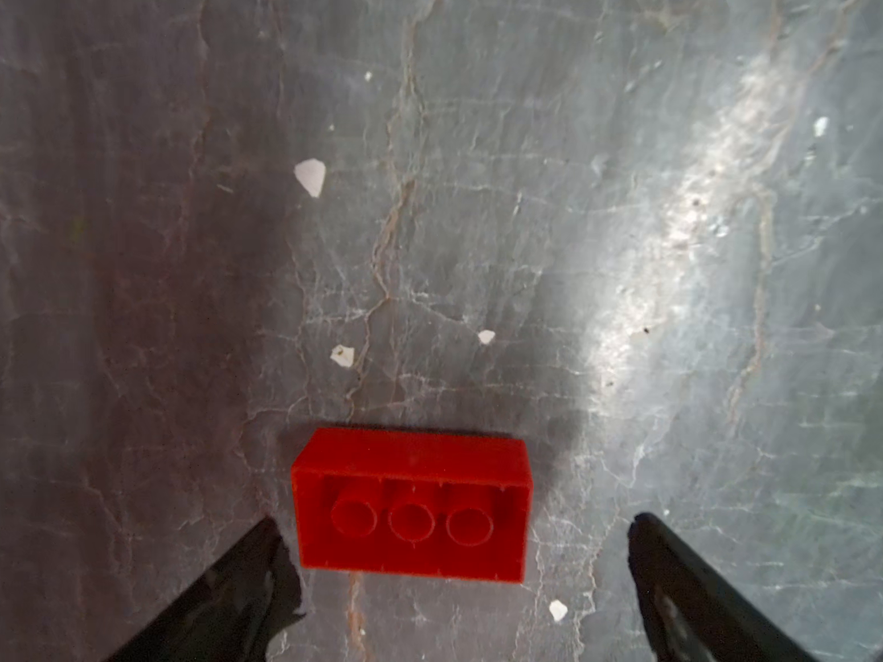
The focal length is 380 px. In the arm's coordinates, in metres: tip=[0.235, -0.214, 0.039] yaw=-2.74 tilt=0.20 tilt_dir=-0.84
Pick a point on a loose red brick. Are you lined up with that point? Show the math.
Loose red brick: pixel (412, 456)
Where the gripper would land: (459, 505)
Error right in the image: about -0.014 m
Error up in the image: about 0.009 m
Image right, in the arm's axes = (cos(yaw), sin(yaw)) = (cos(-2.74), sin(-2.74)) = (-0.920, -0.391)
Image up, in the arm's axes = (-sin(yaw), cos(yaw)) = (0.391, -0.920)
Move = error right * image right + error up * image up = -0.014 * (-0.920, -0.391) + 0.009 * (0.391, -0.920) = (0.016, -0.003) m
Goal = tip + move = (0.235, -0.214) + (0.016, -0.003) = (0.251, -0.217) m
Length of the move = sqrt(0.016^2 + (-0.003)^2) = 0.016 m
Lined up (within 0.02 m)? 0.016 < 0.02, so yes
